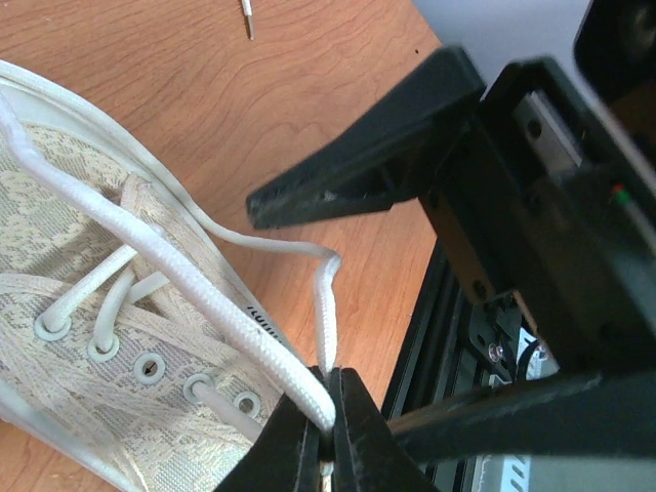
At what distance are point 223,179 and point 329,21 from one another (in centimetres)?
20.7

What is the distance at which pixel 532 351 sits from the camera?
0.370 meters

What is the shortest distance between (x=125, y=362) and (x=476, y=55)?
588 millimetres

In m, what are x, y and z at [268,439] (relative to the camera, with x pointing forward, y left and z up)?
(0.062, 0.009, -0.030)

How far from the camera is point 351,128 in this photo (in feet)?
0.380

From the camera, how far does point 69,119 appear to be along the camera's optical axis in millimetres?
136

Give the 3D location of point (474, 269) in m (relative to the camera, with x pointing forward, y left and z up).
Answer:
(0.146, -0.055, -0.008)

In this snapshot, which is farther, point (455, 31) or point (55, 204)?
point (455, 31)

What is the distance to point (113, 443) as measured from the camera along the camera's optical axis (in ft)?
0.378

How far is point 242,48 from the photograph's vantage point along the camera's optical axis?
0.891 feet

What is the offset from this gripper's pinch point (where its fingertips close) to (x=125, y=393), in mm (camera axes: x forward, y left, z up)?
(23, 60, -9)

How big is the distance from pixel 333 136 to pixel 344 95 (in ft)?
0.162

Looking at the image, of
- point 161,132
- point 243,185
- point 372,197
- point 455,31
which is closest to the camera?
point 372,197

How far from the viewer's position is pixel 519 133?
128mm

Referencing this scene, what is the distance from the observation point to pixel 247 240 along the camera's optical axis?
0.691 ft

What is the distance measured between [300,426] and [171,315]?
79 millimetres

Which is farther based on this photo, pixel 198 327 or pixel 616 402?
pixel 198 327

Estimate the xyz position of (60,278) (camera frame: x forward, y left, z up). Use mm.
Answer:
(127, 84, -10)

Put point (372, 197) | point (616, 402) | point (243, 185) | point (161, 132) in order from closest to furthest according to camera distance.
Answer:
point (616, 402)
point (372, 197)
point (161, 132)
point (243, 185)

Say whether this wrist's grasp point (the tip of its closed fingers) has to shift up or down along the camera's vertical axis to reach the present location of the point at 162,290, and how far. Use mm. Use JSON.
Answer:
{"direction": "up", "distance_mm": 20}

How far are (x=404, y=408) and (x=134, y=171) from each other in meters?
0.219

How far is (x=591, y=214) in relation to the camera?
0.101 meters

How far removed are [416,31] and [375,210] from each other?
0.382 metres

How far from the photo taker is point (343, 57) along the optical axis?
344mm

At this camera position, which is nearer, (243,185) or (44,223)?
(44,223)

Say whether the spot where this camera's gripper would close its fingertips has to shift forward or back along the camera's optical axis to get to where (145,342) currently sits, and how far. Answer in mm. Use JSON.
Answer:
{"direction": "forward", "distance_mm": 29}

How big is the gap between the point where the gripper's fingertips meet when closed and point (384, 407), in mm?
177
